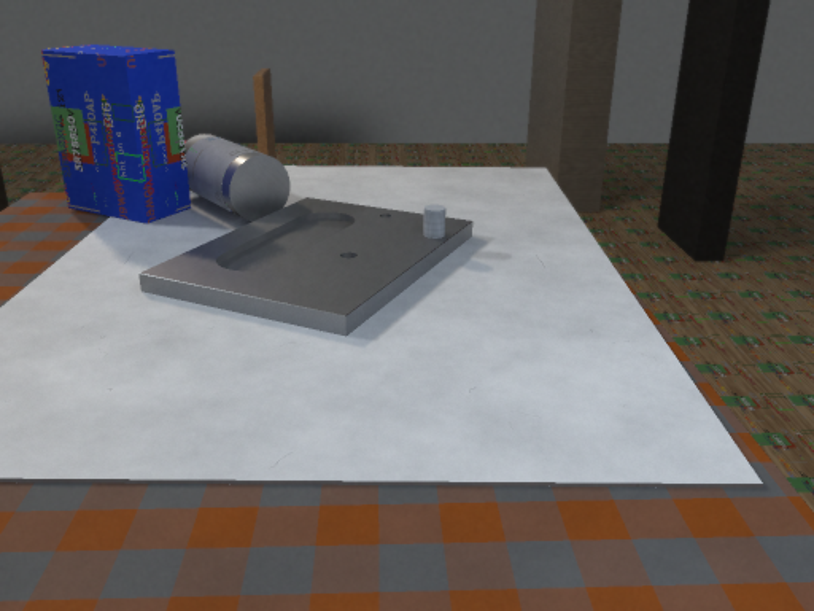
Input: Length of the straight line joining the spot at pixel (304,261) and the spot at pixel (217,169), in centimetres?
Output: 18 centimetres
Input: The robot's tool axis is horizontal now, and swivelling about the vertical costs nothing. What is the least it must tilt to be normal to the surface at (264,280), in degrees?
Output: 90°
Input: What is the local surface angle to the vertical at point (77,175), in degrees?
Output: 0°
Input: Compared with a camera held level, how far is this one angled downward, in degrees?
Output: 23°
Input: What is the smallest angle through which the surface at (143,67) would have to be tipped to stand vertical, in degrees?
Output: 0°
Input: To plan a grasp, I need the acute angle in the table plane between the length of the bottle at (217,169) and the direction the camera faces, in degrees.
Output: 38°
